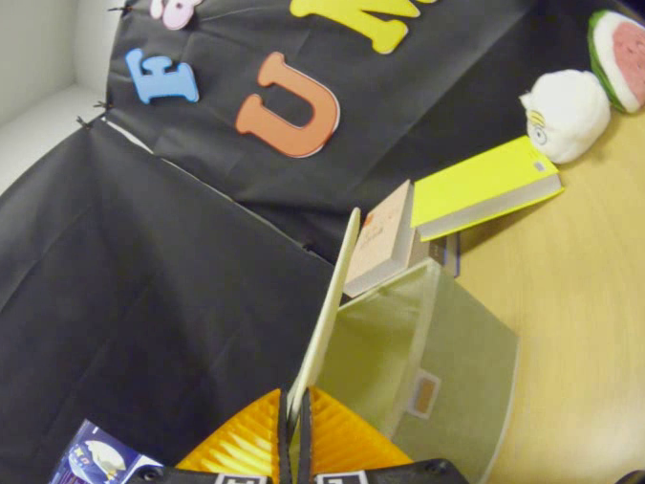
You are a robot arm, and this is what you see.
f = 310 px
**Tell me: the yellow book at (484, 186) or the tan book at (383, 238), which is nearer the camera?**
The yellow book is nearer the lens.

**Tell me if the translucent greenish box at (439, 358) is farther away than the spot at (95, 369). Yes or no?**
no

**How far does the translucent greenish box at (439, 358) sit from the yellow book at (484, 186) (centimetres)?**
About 37 centimetres.

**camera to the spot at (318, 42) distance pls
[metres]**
Roughly 0.63 metres from the viewpoint.

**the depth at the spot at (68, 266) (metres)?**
The spot at (68, 266) sits about 0.78 metres away.

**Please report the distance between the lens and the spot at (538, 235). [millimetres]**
Close to 390 millimetres.

